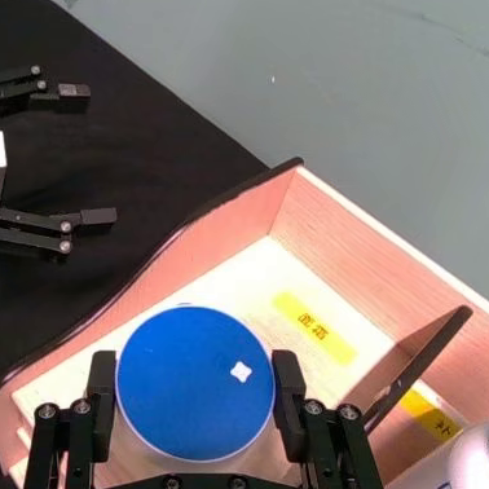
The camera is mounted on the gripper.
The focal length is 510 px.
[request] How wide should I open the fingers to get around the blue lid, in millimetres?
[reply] My estimate is 48 mm.
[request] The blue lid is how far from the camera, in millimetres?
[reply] It's about 158 mm away.
